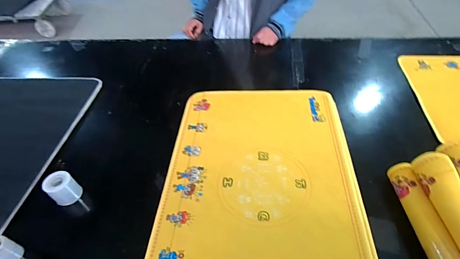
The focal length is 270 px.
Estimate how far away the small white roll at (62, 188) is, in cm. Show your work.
Edges: (49, 174), (76, 202)
Actual size: about 10.3 cm
Size in the image = sqrt((76 - 49)^2 + (202 - 174)^2) = 39 px
Depth = focal length * actual size / size in the image = 270 * 10.3 / 39 = 71.3 cm
